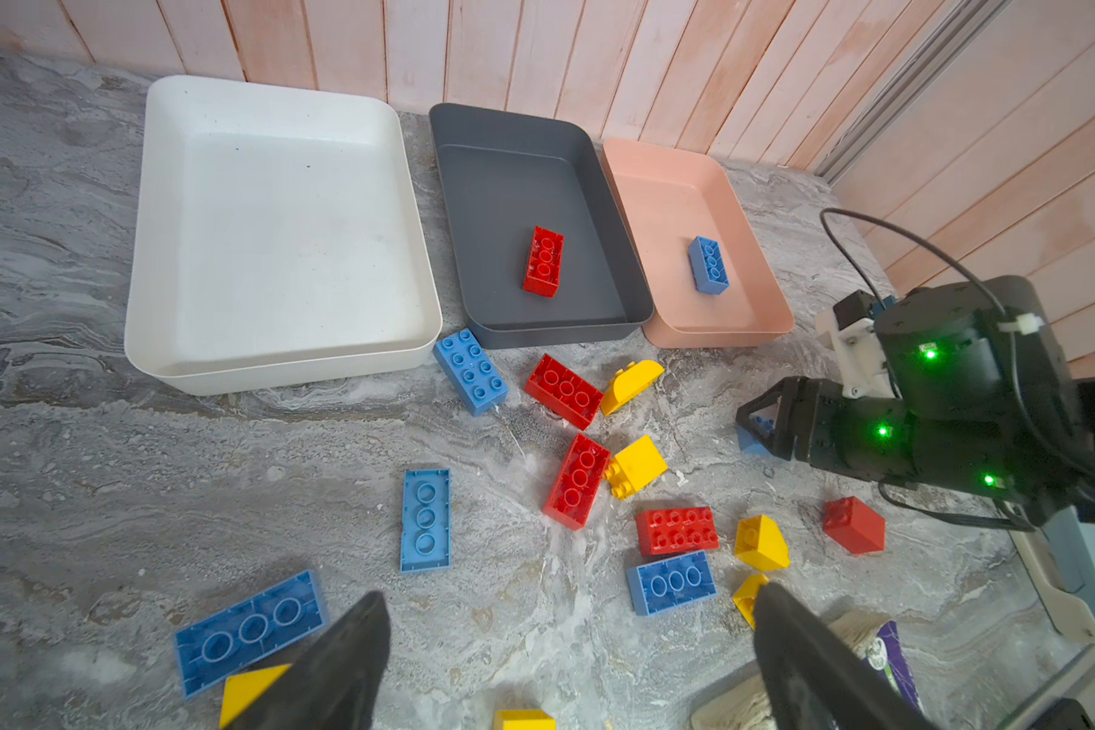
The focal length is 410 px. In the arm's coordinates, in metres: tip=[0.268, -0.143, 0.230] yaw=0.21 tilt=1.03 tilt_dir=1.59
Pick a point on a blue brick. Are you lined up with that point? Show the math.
Blue brick: at (274, 619)
Spot straight below the gripper: (467, 629)
Gap right in the image ≈ -0.111 m
Gap up in the image ≈ 0.004 m
Image right, in the arm's axes = (cos(yaw), sin(yaw)) = (cos(0.21), sin(0.21)) = (0.978, 0.208)
Image up, in the arm's axes = (-sin(yaw), cos(yaw)) = (-0.208, 0.978)
Move = gap right · image right + gap up · image up = -0.111 · (0.978, 0.208) + 0.004 · (-0.208, 0.978) = (-0.109, -0.019) m
Goal = tip + move = (0.268, -0.143) + (-0.109, -0.019) = (0.159, -0.162) m
Length of the move = √((-0.109)² + (-0.019)²) = 0.111 m
Lined up (within 0.02 m)? 0.111 ≥ 0.02, so no
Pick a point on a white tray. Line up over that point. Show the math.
White tray: at (281, 280)
Spot straight below the gripper: (467, 629)
Gap right in the image ≈ -0.179 m
Gap up in the image ≈ 0.231 m
Image right, in the arm's axes = (cos(yaw), sin(yaw)) = (cos(0.21), sin(0.21)) = (0.978, 0.208)
Image up, in the arm's axes = (-sin(yaw), cos(yaw)) = (-0.208, 0.978)
Move = gap right · image right + gap up · image up = -0.179 · (0.978, 0.208) + 0.231 · (-0.208, 0.978) = (-0.223, 0.189) m
Goal = tip + move = (0.268, -0.143) + (-0.223, 0.189) = (0.045, 0.046) m
Length of the move = √((-0.223)² + 0.189²) = 0.292 m
Lined up before moving (within 0.02 m)? 0.292 ≥ 0.02, so no
